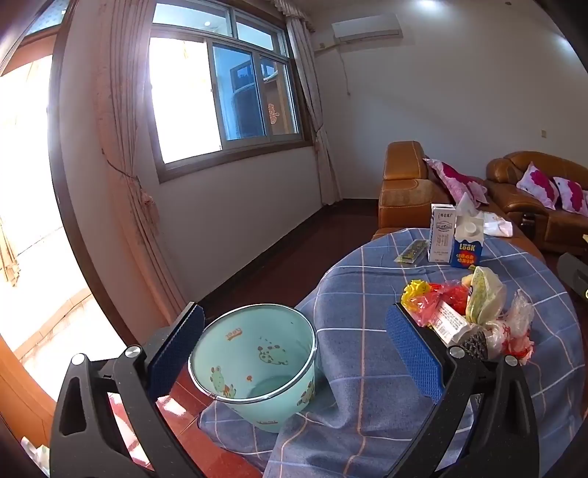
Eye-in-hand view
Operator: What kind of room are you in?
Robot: You are in what looks like a living room.
Operator: Point (120, 196) — depth? Roughly is fine. Reply in plain English.
Robot: About 770 mm.
Operator: Please report the distance between the lens and the mint green bin at (254, 363). Roughly is fine. Reply in plain English.
Robot: Maybe 471 mm.
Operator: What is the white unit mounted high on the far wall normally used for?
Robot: Cooling the room's air
Operator: Distance of point (191, 229) from the lens? Roughly is fine. Reply in plain English.
Robot: Depth: 1248 mm.
Operator: So how far away from us is point (416, 131) in this picture? Roughly is fine. Reply in plain English.
Robot: It's 2108 mm away.
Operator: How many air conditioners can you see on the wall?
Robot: There is one air conditioner on the wall.
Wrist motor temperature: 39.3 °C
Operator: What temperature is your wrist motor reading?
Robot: My wrist motor is reading 39.3 °C.
